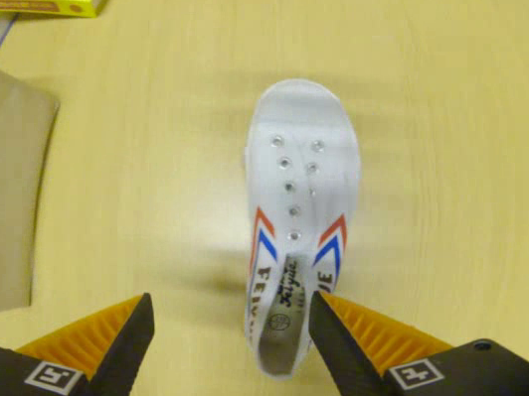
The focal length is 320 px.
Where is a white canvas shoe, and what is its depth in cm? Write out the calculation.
Position in the image: (301, 138)
Endpoints: (253, 229), (346, 229)
Apparent size = 346 - 253 = 93 px
True size ≈ 6.2 cm
Distance from the camera = focal length · true size / apparent size = 320 · 6.2 / 93 = 21.3 cm
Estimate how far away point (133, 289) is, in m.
0.25
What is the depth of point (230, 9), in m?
0.30
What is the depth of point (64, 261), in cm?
26.3
